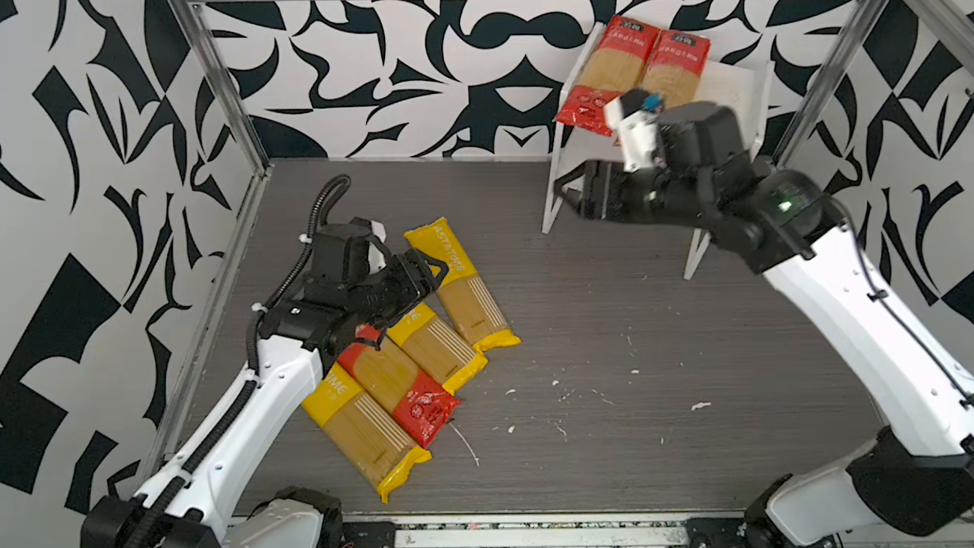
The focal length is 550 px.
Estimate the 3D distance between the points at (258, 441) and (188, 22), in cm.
82.3
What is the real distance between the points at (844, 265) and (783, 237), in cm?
5.2
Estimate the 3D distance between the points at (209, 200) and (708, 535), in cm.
103.4
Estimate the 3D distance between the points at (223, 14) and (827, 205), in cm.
101.7
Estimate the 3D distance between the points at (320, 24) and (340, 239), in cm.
58.7
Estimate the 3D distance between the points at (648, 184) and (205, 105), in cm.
91.8
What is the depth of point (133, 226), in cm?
86.1
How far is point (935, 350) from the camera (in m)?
0.43
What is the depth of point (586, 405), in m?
0.90
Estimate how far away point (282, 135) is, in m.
1.21
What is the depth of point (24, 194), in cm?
65.5
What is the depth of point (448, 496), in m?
0.81
